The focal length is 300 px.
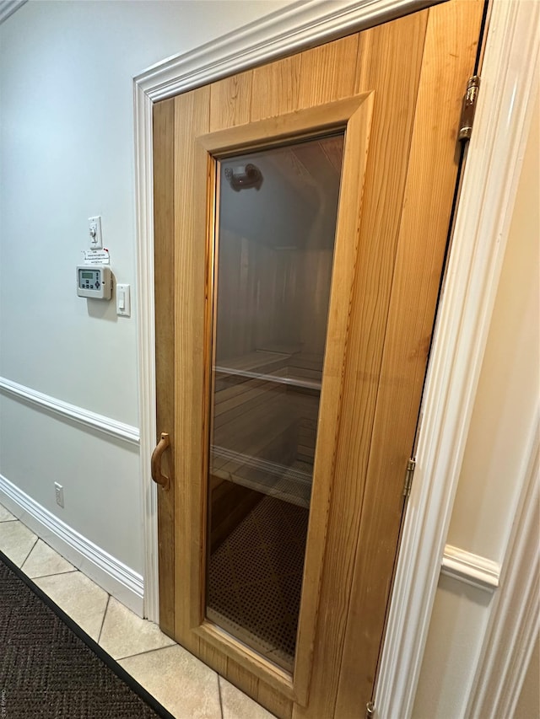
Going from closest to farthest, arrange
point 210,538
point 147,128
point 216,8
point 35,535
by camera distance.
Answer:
1. point 216,8
2. point 147,128
3. point 210,538
4. point 35,535

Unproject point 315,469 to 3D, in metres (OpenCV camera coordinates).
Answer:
(0.13, 0.31, 0.87)

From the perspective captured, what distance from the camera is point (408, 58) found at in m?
0.64

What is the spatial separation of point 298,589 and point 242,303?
44.6 inches

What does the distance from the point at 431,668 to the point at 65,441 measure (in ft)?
5.64

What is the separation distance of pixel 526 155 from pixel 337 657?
1373 millimetres

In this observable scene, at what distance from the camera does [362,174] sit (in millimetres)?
702

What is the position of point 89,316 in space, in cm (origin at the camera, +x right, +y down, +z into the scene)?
(-78, -19, 132)

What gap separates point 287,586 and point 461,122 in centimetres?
164

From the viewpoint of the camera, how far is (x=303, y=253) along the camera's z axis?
0.95 metres

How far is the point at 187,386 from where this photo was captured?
107cm

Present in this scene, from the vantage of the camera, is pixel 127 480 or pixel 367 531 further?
pixel 127 480

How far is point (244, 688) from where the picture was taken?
1146mm

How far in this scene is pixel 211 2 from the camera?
85cm

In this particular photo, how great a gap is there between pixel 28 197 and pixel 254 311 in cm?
131

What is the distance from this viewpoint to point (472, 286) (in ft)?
2.10

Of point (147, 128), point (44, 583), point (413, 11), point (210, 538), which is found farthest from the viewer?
point (44, 583)

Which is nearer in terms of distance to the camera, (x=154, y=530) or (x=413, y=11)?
(x=413, y=11)

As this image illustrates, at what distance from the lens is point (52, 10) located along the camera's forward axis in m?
1.23

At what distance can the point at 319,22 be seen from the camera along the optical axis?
2.30 feet

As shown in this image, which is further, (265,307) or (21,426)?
(21,426)

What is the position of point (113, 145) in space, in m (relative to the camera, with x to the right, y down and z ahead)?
(-0.58, -0.79, 1.12)

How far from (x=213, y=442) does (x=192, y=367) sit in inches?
11.8
